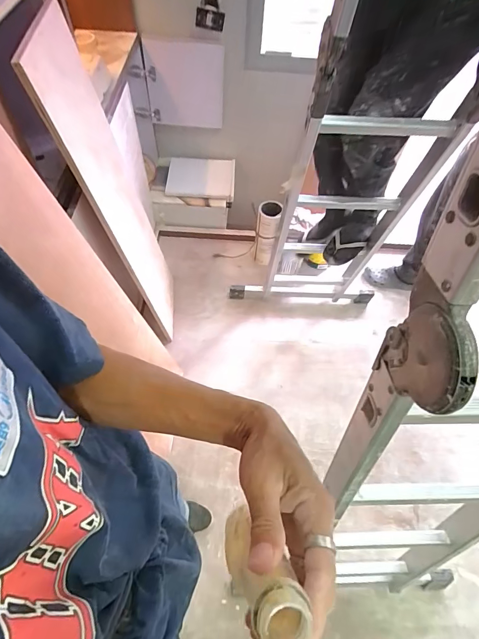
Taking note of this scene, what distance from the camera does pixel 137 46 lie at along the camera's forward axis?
1648 mm

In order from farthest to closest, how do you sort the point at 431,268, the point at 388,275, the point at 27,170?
1. the point at 388,275
2. the point at 27,170
3. the point at 431,268

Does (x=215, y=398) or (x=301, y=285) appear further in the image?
(x=301, y=285)

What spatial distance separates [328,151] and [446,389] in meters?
0.974

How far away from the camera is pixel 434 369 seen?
1.028ft

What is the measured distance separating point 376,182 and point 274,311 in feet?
2.770

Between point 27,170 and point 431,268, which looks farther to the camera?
point 27,170

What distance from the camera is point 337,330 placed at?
5.543ft

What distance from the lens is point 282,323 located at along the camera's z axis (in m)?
1.673

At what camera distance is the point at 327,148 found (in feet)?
3.544

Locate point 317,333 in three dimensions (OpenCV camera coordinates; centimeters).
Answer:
(35.3, 6.4, 166.4)

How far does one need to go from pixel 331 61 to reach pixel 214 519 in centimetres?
131.0

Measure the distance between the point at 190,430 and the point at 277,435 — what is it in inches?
3.90

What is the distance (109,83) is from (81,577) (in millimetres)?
1489

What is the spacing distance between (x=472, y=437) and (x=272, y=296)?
1.013 meters

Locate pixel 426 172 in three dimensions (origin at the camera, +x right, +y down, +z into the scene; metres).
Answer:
(0.469, -0.368, 0.919)

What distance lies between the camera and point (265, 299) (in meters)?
1.763

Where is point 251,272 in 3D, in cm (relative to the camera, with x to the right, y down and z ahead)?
(6.5, -25.1, 195.9)

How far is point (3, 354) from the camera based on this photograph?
248mm

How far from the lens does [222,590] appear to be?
3.689 ft

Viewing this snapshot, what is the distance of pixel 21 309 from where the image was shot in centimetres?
28.8

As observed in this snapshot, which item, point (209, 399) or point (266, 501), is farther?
point (209, 399)

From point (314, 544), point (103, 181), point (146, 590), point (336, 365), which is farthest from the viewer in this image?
point (336, 365)
